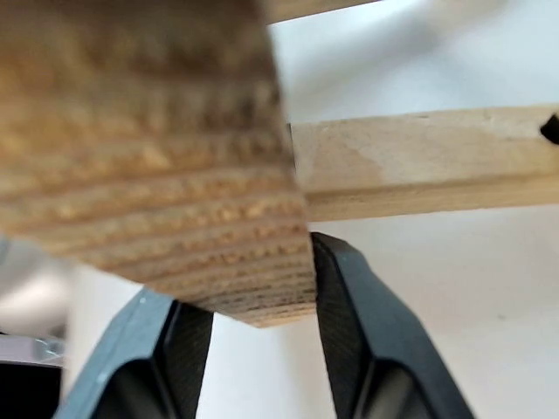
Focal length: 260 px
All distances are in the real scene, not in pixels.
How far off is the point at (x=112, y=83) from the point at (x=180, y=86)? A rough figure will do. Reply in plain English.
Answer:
It comes to 1 cm.
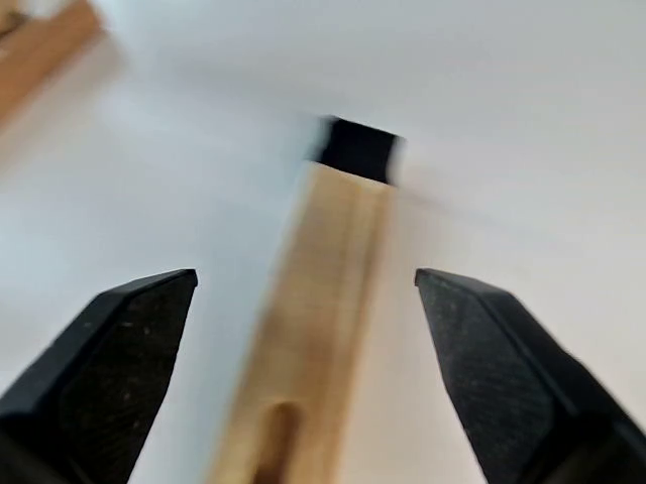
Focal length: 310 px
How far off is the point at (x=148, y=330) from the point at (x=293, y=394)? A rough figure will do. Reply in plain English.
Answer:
It comes to 5 cm.
